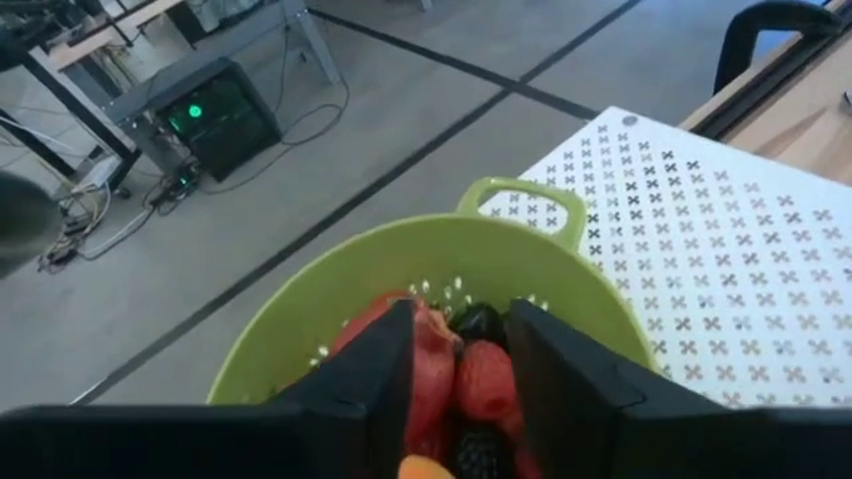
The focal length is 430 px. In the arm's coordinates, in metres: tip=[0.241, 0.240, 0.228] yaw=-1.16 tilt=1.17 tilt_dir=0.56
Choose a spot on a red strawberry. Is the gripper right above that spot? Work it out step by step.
Red strawberry: at (486, 397)
Going straight down, the gripper lands at: (500, 385)
Gap right in the picture ≈ -0.005 m
Gap up in the picture ≈ -0.002 m
Picture right, in the arm's axes = (cos(yaw), sin(yaw)) = (cos(-1.16), sin(-1.16)) = (0.399, -0.917)
Picture up, in the arm's axes = (-sin(yaw), cos(yaw)) = (0.917, 0.399)
Move = gap right * picture right + gap up * picture up = -0.005 * (0.399, -0.917) + (-0.002) * (0.917, 0.399) = (-0.004, 0.004) m
Goal = tip + move = (0.241, 0.240) + (-0.004, 0.004) = (0.237, 0.244) m
Length of the move = sqrt((-0.004)^2 + 0.004^2) = 0.006 m
Lined up (within 0.02 m)? 0.006 < 0.02, so yes
